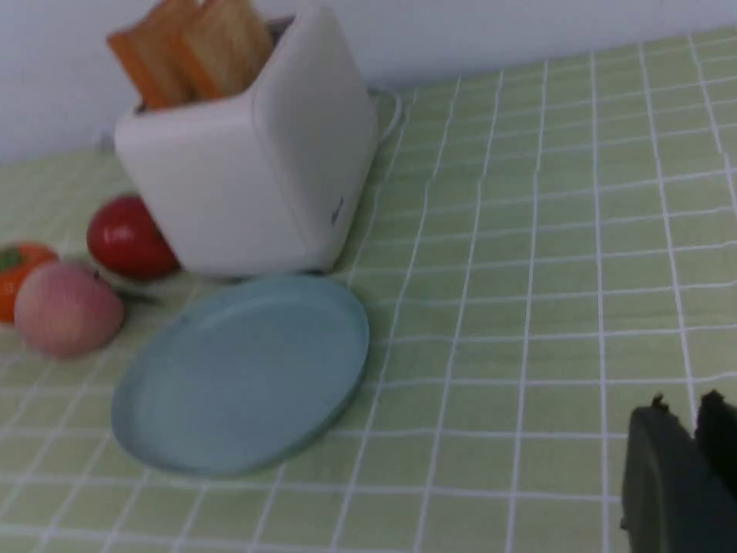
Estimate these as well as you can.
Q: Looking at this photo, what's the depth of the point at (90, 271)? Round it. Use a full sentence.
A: The point at (90, 271) appears at a camera distance of 0.58 m.
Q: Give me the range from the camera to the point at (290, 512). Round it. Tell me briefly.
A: The depth of the point at (290, 512) is 0.41 m.
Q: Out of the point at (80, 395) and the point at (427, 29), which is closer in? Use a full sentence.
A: Comparing the point at (80, 395) with the point at (427, 29), the nearer to the camera is the point at (80, 395).
